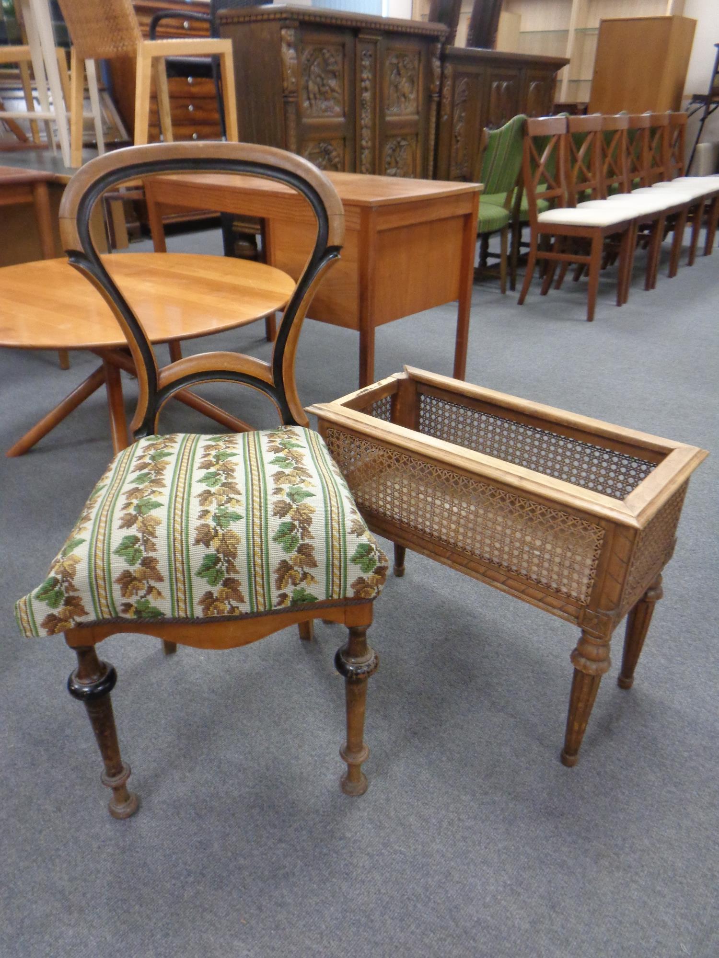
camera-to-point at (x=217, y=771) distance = 1.46 meters
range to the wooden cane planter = 1.36 meters
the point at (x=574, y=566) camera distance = 1.34 meters
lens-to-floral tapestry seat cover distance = 1.22 meters
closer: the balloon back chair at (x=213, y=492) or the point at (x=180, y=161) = the balloon back chair at (x=213, y=492)
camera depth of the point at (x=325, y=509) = 1.27 meters
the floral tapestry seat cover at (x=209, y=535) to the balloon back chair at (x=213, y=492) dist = 0.08 meters
